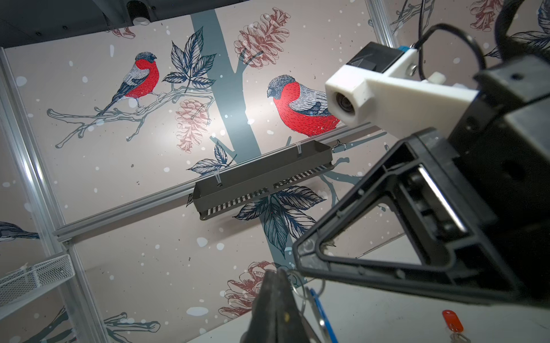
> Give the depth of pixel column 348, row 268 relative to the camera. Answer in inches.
3.6 inches
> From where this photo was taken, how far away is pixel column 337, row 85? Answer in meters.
0.131 meters
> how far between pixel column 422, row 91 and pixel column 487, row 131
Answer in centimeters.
3.8 centimeters
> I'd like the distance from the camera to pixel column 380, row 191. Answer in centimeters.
10.0 centimeters
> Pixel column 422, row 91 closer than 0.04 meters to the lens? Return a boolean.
False
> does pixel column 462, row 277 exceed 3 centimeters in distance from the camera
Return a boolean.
True
